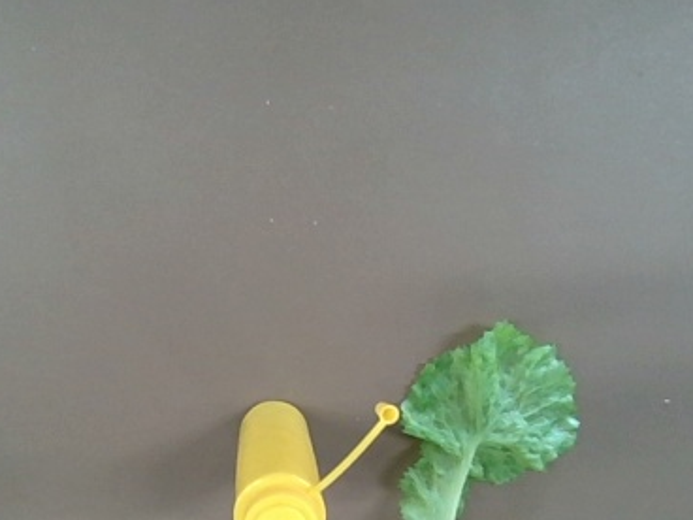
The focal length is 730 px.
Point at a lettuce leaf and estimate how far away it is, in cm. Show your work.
Position in the image: (490, 406)
Edges: (401, 500), (555, 350)
Span in the image = sqrt((555 - 401)^2 + (500 - 350)^2) = 215 px
Real span: about 14.5 cm
Depth = focal length * real span / span in the image = 730 * 14.5 / 215 = 49.2 cm
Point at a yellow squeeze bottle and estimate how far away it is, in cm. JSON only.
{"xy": [279, 503], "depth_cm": 36.3}
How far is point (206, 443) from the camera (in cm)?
51.4
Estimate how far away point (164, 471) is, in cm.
51.8
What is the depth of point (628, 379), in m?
0.505
